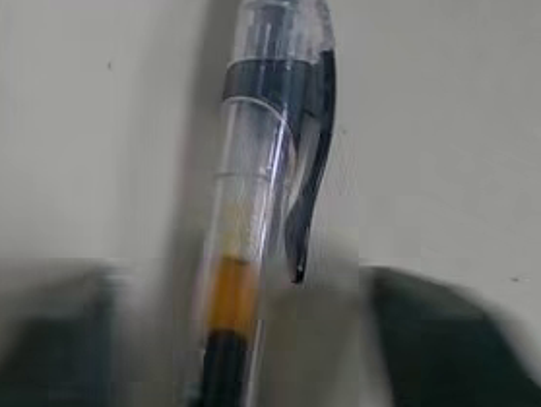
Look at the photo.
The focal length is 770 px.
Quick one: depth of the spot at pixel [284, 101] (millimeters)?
approximately 115 millimeters
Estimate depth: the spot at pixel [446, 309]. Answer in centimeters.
approximately 9.1 centimeters
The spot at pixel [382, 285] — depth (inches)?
approximately 4.0 inches
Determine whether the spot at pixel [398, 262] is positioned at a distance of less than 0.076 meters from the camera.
nope
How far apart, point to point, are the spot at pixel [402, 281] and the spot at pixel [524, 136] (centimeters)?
approximately 3.6 centimeters
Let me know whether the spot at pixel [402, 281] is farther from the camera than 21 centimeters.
nope
